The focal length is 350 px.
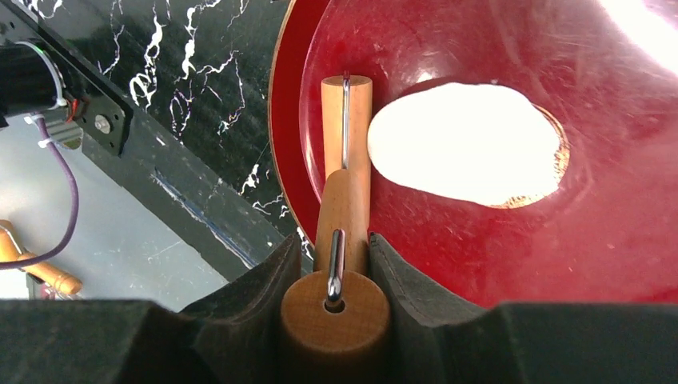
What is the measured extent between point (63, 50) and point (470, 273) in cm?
42.6

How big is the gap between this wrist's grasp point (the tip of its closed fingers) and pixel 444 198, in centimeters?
12.1

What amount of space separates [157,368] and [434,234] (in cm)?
23.4

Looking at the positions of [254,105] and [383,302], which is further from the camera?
[254,105]

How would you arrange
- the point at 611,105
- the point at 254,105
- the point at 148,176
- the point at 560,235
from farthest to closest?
the point at 148,176 > the point at 254,105 > the point at 560,235 > the point at 611,105

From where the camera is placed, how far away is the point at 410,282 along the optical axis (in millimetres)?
90

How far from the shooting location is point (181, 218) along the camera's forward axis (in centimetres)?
38.2

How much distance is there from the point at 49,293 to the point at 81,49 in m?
0.510

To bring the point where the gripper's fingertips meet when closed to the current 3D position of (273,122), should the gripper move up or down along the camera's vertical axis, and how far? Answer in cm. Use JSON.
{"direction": "up", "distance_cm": 6.8}

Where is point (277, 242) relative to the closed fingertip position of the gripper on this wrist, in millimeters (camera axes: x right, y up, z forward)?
(-52, -27, 188)

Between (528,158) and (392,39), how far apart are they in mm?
106

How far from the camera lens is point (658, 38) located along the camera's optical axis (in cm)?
15.8

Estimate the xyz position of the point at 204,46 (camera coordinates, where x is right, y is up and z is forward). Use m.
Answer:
(-0.105, 0.115, 0.267)

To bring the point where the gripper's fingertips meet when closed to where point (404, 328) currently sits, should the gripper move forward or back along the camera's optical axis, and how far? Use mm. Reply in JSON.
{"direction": "back", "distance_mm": 75}

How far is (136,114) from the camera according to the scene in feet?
1.116

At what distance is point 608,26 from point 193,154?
319mm

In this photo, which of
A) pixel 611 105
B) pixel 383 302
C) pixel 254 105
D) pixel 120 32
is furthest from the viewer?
pixel 120 32

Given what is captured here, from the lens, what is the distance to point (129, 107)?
1.119 feet

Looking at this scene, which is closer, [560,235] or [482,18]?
[482,18]

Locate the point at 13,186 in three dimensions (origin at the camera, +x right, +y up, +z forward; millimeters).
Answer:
(-511, 14, 537)

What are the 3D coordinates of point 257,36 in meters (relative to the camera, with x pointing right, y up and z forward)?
(-0.058, 0.112, 0.244)

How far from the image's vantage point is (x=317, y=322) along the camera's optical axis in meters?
0.085

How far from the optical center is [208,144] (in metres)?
0.315

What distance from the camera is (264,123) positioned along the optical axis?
277 mm

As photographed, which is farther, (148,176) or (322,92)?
(148,176)

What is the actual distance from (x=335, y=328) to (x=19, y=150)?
1.951 ft

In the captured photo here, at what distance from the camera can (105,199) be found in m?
0.437
